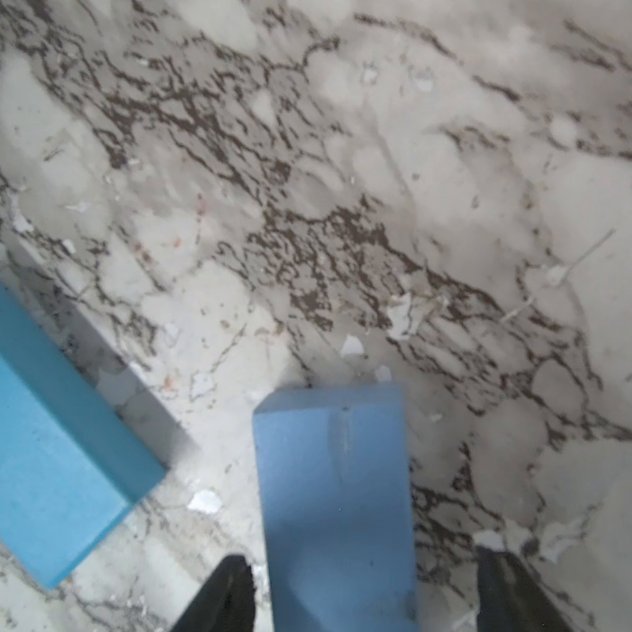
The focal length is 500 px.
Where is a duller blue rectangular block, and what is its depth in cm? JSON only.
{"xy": [336, 540], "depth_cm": 9.3}
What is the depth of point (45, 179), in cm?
10.9
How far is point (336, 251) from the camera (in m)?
0.104
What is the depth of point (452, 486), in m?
0.106
